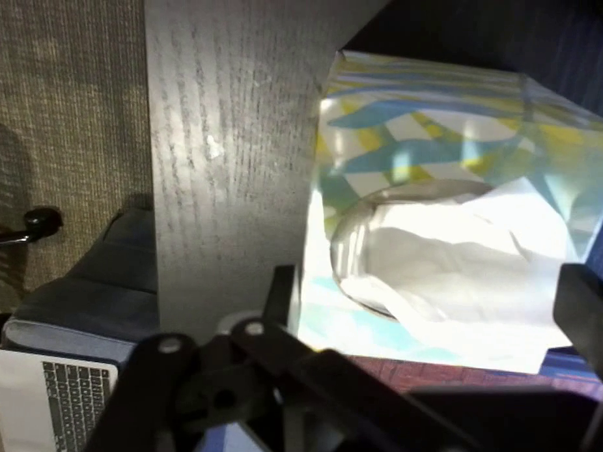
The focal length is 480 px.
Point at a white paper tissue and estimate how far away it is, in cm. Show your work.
Location: (463, 256)
Opposite edges: (438, 346), (520, 179)
Span in the image = √((520 - 438)² + (346 - 179)²) = 186 px
Physical span ≈ 7.1 cm
Distance = focal length × physical span / span in the image = 480 × 7.1 / 186 = 18.3 cm
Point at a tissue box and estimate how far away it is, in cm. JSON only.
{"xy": [425, 121], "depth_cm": 16.4}
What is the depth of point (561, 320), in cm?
15.9
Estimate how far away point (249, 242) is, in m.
0.341
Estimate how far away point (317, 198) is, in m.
0.180
